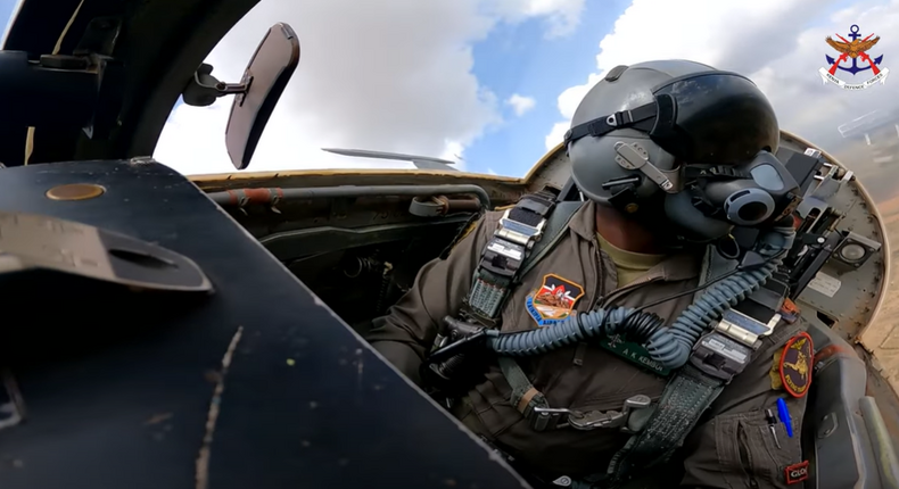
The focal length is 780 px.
Can you tell how much farther the camera is from the metal buckle @ <592, 415> than from the surface at <166, 333>? Measure in millimeters. Number only.

497

Can you tell how much farther the camera is from the olive flight suit sleeve @ <429, 301> than from the black helmet @ <665, 133>? Measure in millimeters. Number only.

151

Along the viewing direction, how far away is the oxygen mask hose? Measure in millimeters. Number only.

983

